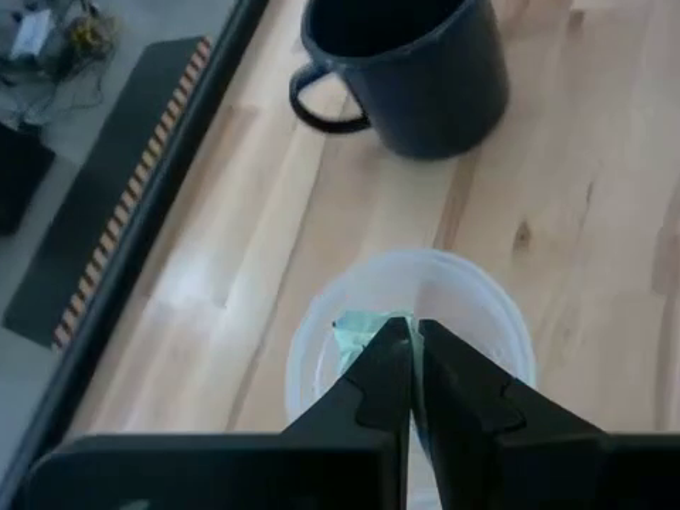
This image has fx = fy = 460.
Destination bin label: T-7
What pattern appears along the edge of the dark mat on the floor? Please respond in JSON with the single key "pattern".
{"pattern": "stripes"}
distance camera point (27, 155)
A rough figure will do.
2.15 m
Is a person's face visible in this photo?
No, a person's face is not visible in this photo.
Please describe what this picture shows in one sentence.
A black gripper holds a pale green piece of material over a round, translucent container on a wooden tabletop, with a dark mug standing nearby.
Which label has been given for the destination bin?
The destination bin label is T-7.
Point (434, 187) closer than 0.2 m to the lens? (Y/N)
N
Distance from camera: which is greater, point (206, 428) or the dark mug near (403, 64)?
point (206, 428)
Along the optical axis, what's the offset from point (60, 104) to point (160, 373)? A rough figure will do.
-2.09 m
